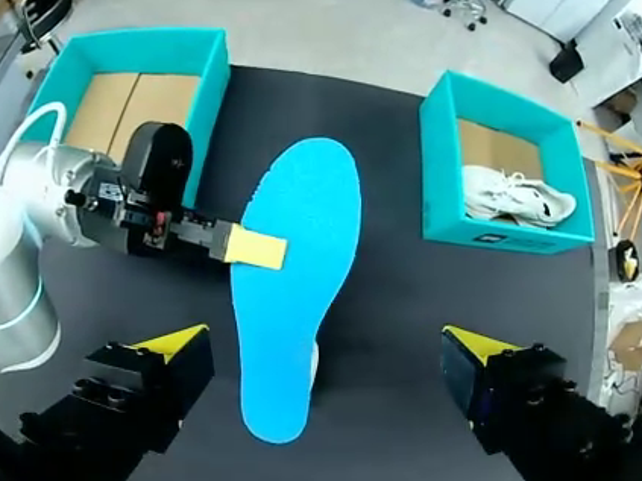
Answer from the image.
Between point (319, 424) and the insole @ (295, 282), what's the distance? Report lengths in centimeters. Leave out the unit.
38.5
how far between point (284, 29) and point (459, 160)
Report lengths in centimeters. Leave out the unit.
161.4
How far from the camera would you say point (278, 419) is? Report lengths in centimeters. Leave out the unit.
25.3
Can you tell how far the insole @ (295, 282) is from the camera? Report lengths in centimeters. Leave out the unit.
22.9
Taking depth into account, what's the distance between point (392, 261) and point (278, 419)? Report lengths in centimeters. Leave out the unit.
36.9
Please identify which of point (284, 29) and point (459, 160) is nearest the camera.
point (459, 160)
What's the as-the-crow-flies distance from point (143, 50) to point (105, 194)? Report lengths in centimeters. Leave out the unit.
47.3
